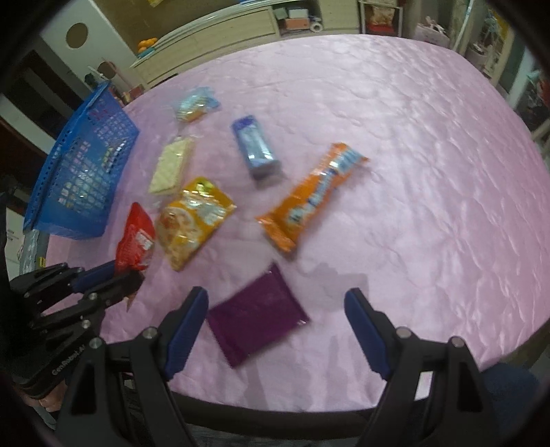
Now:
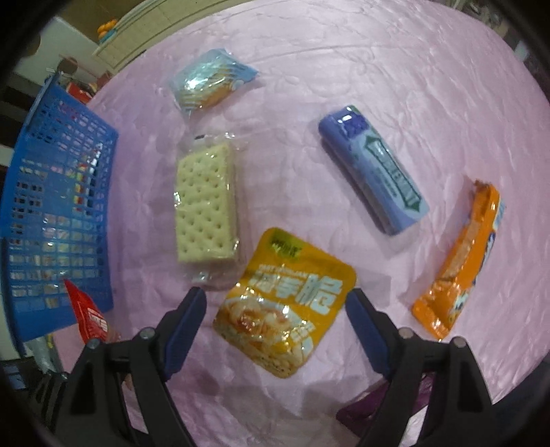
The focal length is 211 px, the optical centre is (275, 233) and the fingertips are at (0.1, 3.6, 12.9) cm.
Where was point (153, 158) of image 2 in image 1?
[155, 147]
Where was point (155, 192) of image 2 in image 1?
[151, 165]
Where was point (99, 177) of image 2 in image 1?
[120, 157]
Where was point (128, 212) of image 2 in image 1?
[132, 174]
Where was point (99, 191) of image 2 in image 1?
[119, 164]
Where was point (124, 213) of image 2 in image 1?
[130, 175]
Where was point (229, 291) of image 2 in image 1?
[168, 207]
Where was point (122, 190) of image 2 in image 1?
[133, 163]
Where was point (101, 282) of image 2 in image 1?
[103, 213]
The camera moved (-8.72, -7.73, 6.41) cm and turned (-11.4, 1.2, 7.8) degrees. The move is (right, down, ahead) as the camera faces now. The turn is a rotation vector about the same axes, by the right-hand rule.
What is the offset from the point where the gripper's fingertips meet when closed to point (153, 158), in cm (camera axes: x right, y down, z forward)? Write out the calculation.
Match in image 1: (155, 147)
Lens distortion: too large to triangulate
Estimated depth ≈ 14.3 cm
Right of the camera ≈ -10.0 cm
Down from the camera ≈ -6.1 cm
Offset = (right, down, depth) − fingertips = (-10.0, -6.1, 14.3) − (0.1, 3.6, 12.9) = (-10.1, -9.7, 1.4) cm
Between the fingers? no
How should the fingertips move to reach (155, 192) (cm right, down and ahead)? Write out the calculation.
Match in image 1: (151, 165)
Lens distortion: too large to triangulate
Estimated depth ≈ 13.8 cm
Right of the camera ≈ -9.1 cm
Down from the camera ≈ -3.1 cm
Offset = (right, down, depth) − fingertips = (-9.1, -3.1, 13.8) − (0.1, 3.6, 12.9) = (-9.2, -6.7, 0.9) cm
Between the fingers? no
